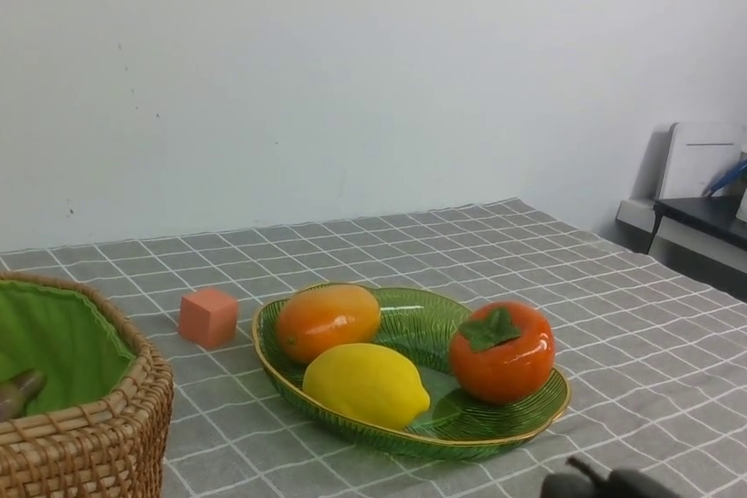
The persimmon near x=502, y=344: how wide? Use mm. Roughly is fine.
Answer:
Around 80 mm
Say the depth of the persimmon near x=502, y=344. Use mm. Roughly is fine.
Answer:
Around 614 mm
From the camera, how far is the plate? Use mm. Roughly is fine.
Answer:
Around 612 mm
